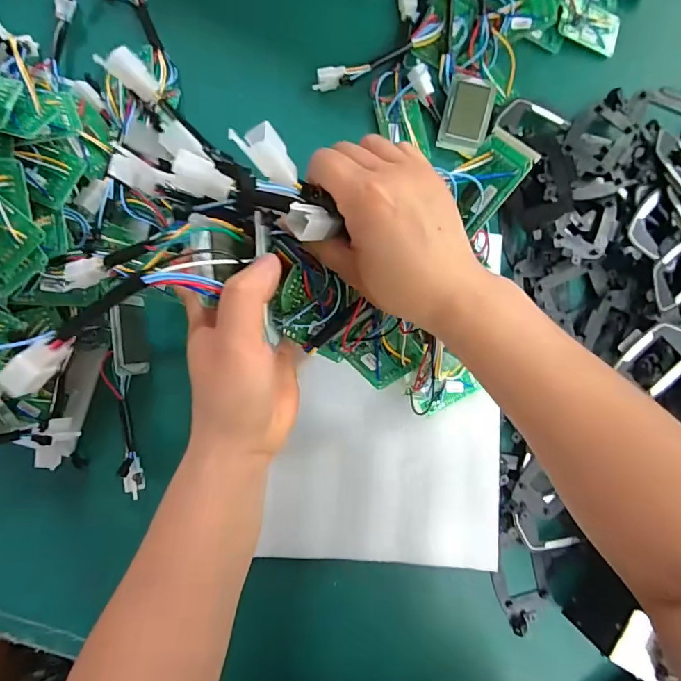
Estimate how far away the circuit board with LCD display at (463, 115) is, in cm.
47.8
